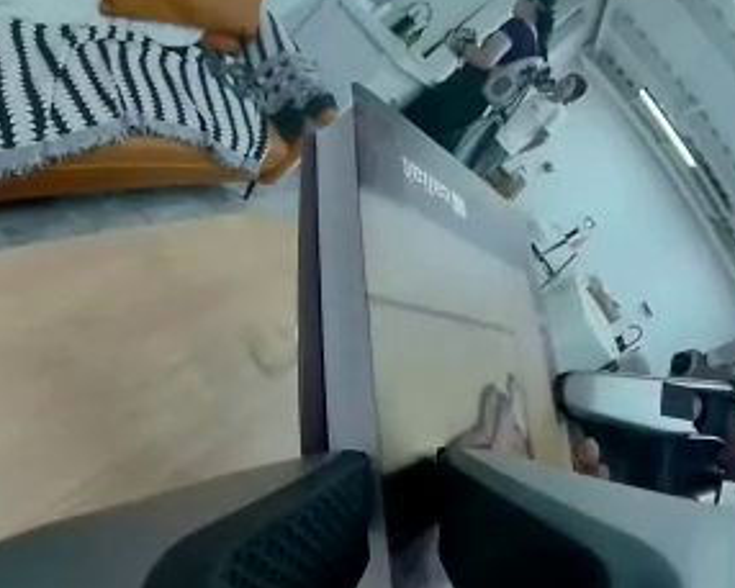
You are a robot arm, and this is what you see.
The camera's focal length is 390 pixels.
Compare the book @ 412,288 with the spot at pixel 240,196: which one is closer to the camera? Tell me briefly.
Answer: The book @ 412,288 is closest.
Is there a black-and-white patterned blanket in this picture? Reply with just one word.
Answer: Yes
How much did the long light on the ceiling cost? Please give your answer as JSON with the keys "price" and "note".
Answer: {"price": null, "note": "The photo doesn't show what the light cost, so I can't tell."}
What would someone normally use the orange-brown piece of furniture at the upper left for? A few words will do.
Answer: Sitting and relaxing
